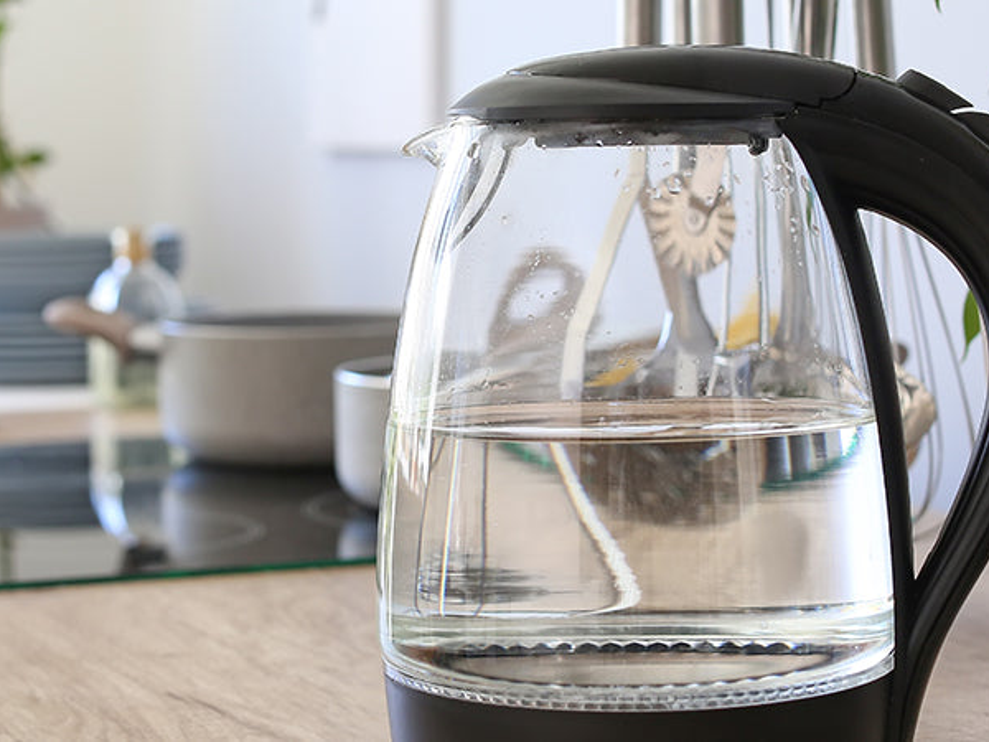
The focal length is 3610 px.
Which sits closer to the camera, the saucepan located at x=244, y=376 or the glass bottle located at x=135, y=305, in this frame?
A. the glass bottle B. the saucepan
B
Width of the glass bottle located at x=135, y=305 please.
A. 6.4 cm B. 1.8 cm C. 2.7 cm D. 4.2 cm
A
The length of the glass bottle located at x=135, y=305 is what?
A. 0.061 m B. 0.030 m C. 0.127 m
C
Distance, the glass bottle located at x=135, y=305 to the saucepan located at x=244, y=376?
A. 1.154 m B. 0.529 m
B
